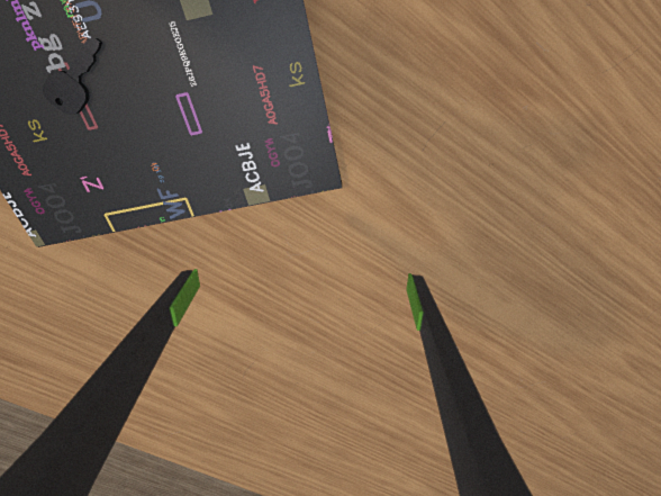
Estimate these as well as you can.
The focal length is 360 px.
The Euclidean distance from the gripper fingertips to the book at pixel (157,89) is 14.8 cm.
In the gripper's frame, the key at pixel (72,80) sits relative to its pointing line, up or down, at 5.0 cm up.
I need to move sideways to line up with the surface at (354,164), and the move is 2.1 cm right.
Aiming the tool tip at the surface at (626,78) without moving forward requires 17.6 cm right and 4.9 cm up.
